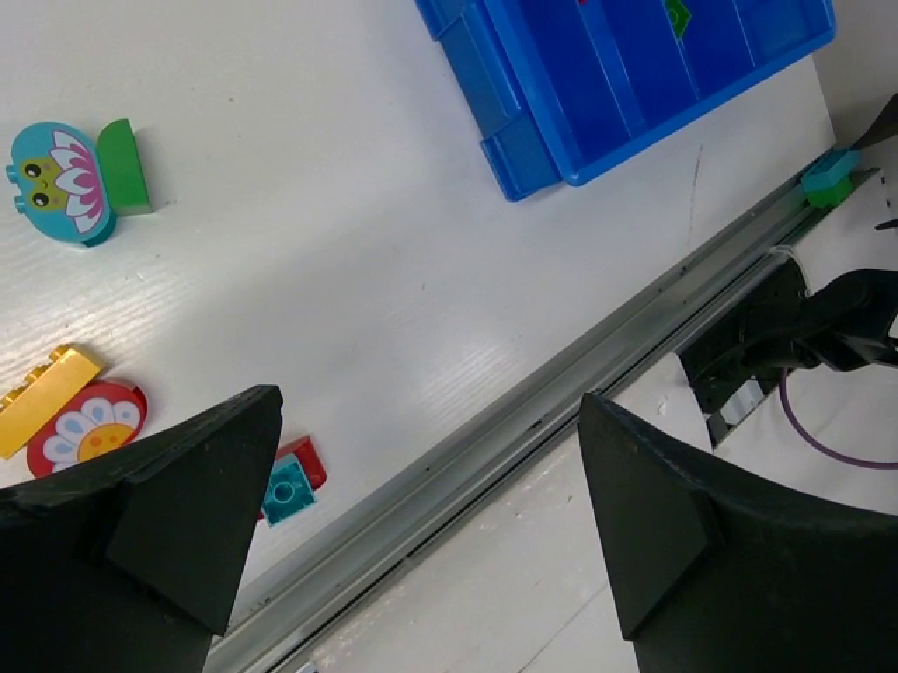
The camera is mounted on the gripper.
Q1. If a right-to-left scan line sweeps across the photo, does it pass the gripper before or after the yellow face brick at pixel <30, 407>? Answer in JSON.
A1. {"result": "before"}

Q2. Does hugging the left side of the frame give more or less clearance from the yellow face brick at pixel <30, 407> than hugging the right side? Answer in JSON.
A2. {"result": "less"}

